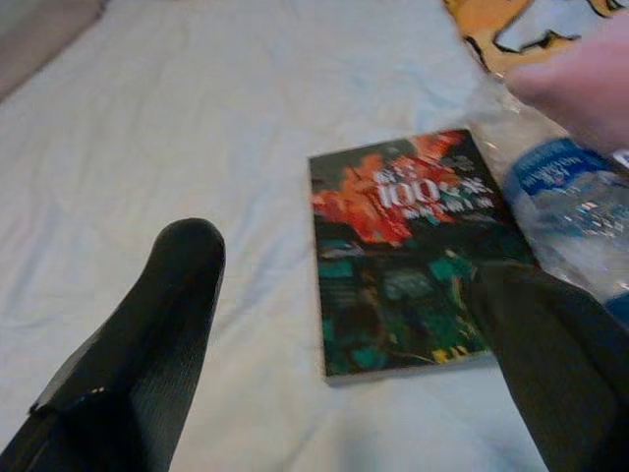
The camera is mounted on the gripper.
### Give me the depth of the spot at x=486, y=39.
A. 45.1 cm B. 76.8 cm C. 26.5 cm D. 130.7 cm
A

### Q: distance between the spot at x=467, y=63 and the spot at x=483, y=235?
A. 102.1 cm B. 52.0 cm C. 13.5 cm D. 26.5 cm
D

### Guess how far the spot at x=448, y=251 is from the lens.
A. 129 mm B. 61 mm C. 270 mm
C

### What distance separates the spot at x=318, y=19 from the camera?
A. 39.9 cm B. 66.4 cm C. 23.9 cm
B

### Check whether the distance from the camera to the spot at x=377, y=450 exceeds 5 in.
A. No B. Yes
B

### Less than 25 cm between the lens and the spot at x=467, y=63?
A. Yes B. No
B

